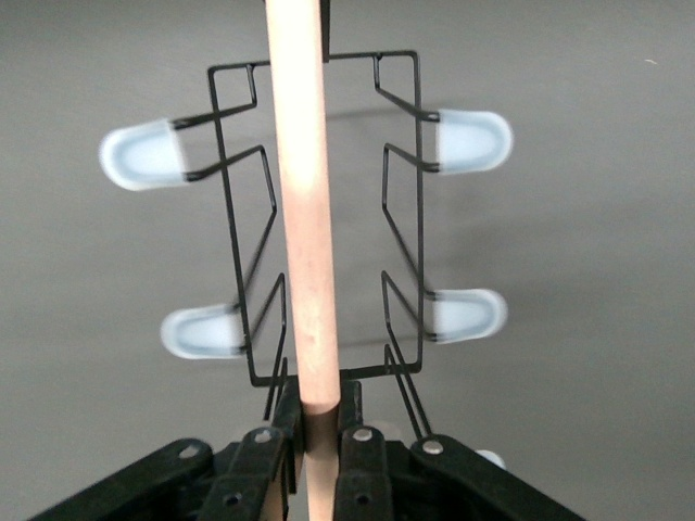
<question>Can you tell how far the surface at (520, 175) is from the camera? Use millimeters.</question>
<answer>~416 mm</answer>
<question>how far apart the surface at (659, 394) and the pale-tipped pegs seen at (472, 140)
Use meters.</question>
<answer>~0.497 m</answer>
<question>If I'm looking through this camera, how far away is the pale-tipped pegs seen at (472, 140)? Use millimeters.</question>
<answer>~135 mm</answer>
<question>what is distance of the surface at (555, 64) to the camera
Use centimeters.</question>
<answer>~39.1 cm</answer>
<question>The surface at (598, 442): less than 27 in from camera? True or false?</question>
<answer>true</answer>
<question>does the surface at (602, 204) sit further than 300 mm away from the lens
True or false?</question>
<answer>true</answer>
